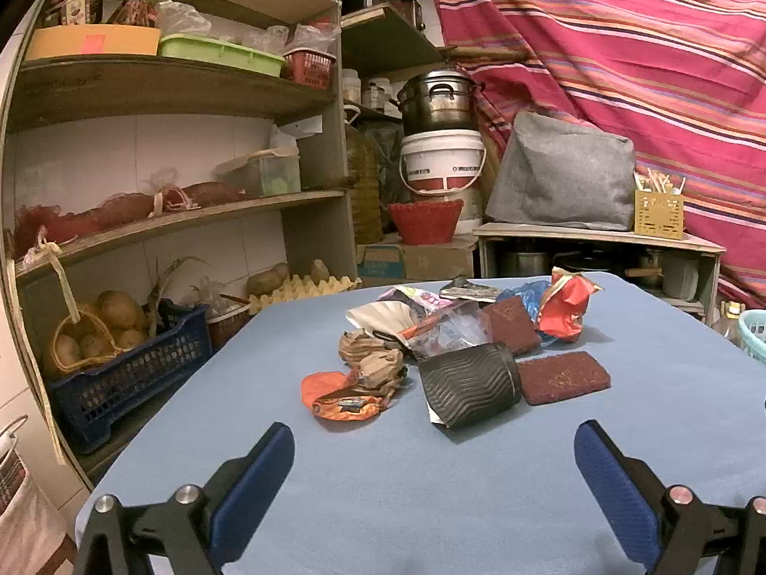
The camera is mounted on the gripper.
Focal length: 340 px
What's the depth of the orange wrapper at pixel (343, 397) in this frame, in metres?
Its depth is about 0.295 metres.
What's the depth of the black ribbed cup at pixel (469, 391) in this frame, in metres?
Its depth is about 0.253 metres.
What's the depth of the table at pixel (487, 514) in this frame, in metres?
Its depth is about 0.184 metres.
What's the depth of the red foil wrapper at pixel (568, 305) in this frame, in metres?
Its depth is about 0.366 metres.
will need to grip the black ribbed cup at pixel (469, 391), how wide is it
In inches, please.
That'd be about 3.0 inches.
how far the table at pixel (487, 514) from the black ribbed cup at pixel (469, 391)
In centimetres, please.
9.5 centimetres or so.
